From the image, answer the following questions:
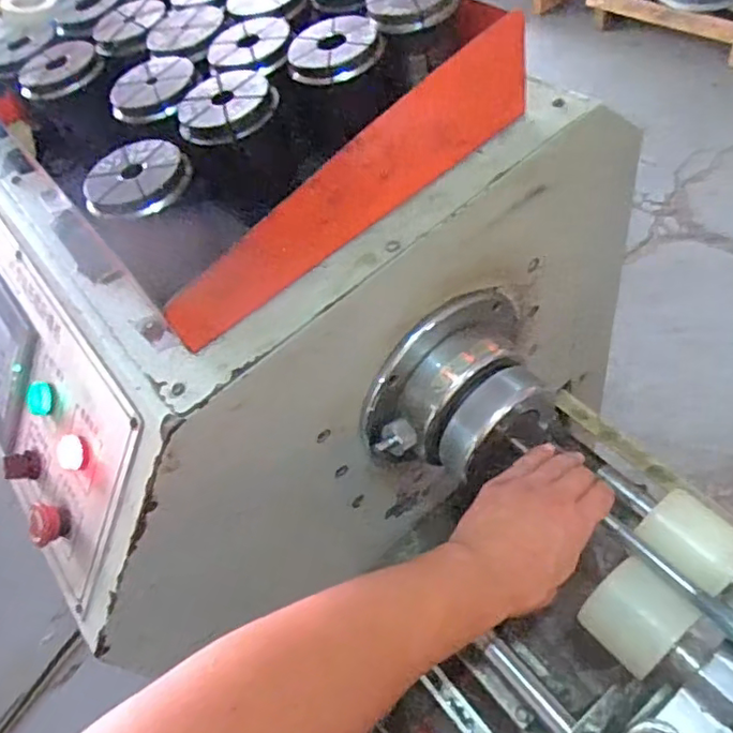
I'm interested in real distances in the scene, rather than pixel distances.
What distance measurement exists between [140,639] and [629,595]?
0.40m

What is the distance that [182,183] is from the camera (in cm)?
43.3

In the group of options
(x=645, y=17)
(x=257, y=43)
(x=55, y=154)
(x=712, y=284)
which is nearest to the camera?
(x=257, y=43)

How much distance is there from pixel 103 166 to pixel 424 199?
23.4 centimetres

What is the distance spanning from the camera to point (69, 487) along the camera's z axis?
543mm

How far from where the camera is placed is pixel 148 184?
0.42 m

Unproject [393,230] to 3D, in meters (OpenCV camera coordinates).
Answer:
(0.021, -0.104, 0.496)

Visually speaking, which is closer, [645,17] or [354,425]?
[354,425]

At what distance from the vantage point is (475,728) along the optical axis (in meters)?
0.67

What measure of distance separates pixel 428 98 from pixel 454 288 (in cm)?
16.2

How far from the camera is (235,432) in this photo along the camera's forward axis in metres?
0.49

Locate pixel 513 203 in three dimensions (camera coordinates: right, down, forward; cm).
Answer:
(12.4, -13.8, 54.4)

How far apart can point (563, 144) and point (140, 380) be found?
0.38m

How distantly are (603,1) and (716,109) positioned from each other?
1.914 ft

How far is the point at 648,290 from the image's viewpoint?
172.9 cm

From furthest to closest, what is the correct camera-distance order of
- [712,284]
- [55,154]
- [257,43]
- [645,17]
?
[645,17] > [712,284] > [55,154] > [257,43]

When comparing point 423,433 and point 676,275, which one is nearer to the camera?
point 423,433

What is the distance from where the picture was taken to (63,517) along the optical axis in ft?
1.78

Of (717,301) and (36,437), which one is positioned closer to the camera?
(36,437)

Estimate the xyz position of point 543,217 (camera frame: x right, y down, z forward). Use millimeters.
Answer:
(162, -136, 588)

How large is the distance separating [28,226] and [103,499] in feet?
0.94

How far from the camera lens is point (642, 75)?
2.46 metres

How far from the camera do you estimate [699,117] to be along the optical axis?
2368 mm
